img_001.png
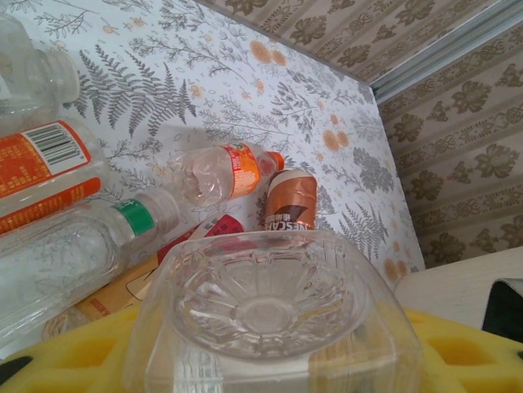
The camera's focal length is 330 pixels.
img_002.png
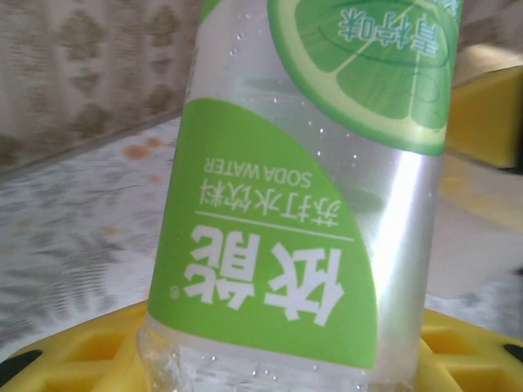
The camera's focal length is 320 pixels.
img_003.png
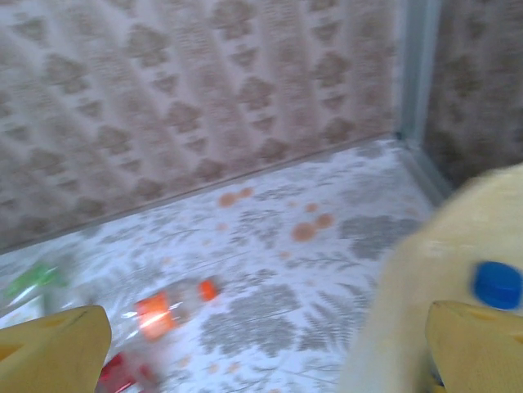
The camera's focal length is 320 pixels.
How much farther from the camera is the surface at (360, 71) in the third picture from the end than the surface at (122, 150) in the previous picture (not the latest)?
20.9 cm
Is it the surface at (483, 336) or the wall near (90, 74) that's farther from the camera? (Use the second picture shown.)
the wall near (90, 74)
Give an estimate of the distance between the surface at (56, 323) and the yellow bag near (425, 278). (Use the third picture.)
16.0 cm
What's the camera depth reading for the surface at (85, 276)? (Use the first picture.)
21.3 cm
